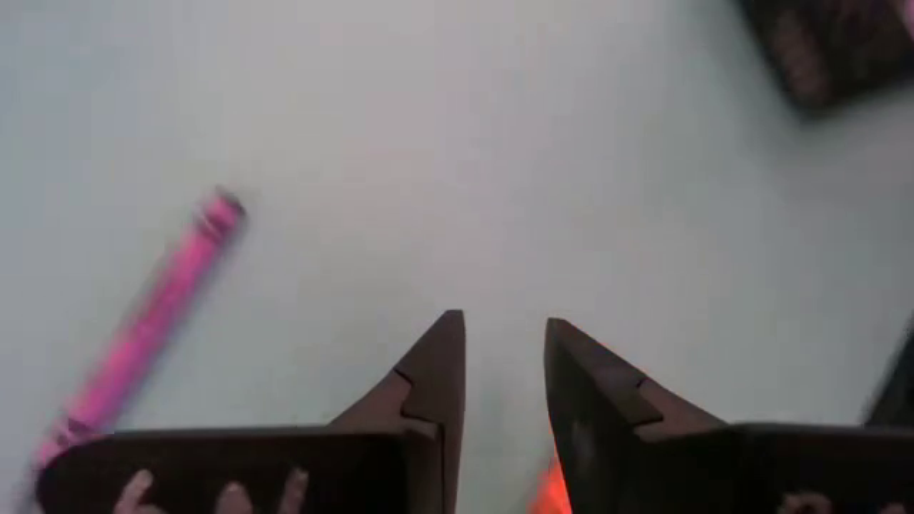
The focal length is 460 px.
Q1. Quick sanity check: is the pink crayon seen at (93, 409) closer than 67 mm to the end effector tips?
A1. No

